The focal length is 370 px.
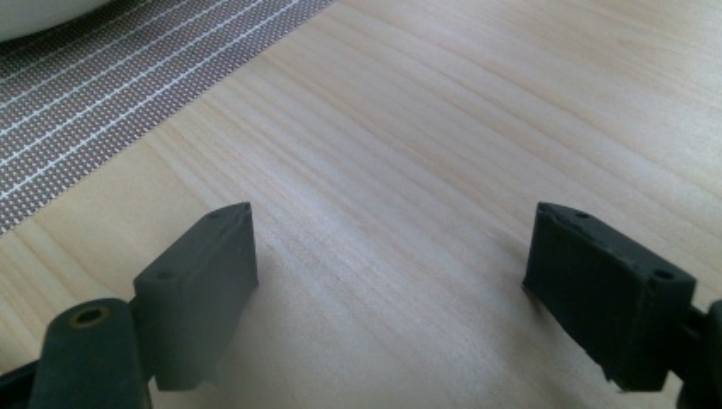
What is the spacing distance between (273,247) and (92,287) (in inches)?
1.99

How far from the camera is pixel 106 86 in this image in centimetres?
14.0

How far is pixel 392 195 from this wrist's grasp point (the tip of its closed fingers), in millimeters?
10

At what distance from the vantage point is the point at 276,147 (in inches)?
4.94

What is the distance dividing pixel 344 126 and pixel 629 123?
0.10 m

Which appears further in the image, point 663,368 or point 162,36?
point 162,36

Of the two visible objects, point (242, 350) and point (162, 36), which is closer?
point (242, 350)

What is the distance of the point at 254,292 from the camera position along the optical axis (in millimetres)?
102

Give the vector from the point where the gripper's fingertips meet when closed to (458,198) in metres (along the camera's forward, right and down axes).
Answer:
(0.004, 0.022, -0.008)

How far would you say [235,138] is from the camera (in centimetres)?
12.7

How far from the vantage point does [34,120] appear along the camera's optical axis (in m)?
0.13

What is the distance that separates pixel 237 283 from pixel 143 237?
4.9 centimetres

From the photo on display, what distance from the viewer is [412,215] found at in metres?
0.11

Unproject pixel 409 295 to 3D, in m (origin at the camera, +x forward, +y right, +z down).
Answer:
(0.101, 0.014, 0.025)

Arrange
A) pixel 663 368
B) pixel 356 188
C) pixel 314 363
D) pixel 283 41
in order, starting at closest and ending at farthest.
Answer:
pixel 663 368 → pixel 314 363 → pixel 356 188 → pixel 283 41

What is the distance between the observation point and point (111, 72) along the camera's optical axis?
143mm

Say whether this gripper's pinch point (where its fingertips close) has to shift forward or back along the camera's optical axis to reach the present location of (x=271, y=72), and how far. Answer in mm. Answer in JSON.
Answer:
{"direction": "forward", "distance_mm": 31}

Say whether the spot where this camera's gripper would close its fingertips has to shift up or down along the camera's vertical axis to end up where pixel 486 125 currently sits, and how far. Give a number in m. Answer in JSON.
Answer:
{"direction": "up", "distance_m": 0.034}

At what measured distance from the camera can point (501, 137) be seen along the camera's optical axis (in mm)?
128

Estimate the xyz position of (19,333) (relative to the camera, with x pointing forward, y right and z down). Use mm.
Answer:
(96, -89, 34)

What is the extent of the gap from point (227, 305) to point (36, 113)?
0.12 m

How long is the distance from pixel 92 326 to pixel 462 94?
0.13 m

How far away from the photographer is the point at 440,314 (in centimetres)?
9.9

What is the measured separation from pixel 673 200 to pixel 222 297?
0.14 m

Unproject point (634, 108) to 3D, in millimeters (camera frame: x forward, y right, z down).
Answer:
(134, 100, -35)

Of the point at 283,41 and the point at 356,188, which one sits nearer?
the point at 356,188

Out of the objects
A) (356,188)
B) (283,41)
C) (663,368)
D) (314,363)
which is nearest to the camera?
(663,368)
